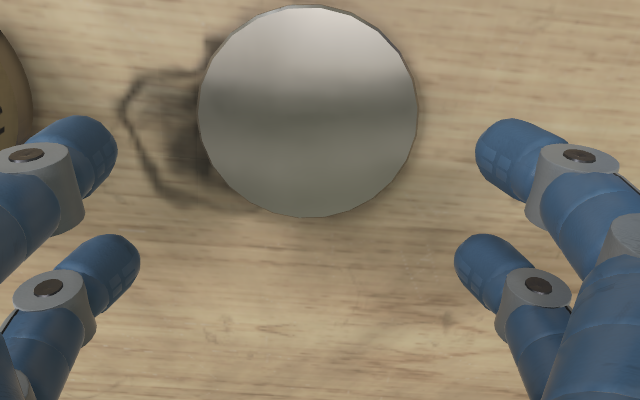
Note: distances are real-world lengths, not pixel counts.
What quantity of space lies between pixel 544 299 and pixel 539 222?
23 mm

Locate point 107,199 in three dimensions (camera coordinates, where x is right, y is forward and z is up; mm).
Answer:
(-99, 218, 0)

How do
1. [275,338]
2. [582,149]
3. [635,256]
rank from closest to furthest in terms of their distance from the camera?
[635,256] → [582,149] → [275,338]

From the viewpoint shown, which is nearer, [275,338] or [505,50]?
[505,50]

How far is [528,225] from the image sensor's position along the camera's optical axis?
23.0 cm

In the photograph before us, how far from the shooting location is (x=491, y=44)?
18.8 centimetres

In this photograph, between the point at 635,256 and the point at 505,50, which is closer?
the point at 635,256

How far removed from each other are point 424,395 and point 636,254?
245 millimetres

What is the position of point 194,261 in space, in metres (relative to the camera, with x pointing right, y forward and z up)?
(-0.063, 0.236, -0.031)

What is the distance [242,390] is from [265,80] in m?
0.190

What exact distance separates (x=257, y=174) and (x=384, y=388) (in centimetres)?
16.1

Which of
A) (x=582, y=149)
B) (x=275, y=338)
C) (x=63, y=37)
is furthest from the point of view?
(x=275, y=338)

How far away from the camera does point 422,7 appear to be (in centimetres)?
18.1

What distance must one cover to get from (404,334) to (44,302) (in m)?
0.195

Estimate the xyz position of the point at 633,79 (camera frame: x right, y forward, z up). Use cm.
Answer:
(13.1, 19.6, 5.0)

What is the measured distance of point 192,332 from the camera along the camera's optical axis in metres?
0.259

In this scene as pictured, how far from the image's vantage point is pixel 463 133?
20.6 centimetres

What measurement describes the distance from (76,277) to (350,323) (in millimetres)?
165

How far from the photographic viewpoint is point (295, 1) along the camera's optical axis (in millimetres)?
179

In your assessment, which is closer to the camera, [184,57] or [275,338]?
[184,57]

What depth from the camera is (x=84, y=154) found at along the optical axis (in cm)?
11.0

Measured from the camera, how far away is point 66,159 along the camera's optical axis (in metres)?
0.100

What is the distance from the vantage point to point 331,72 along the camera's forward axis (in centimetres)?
18.7
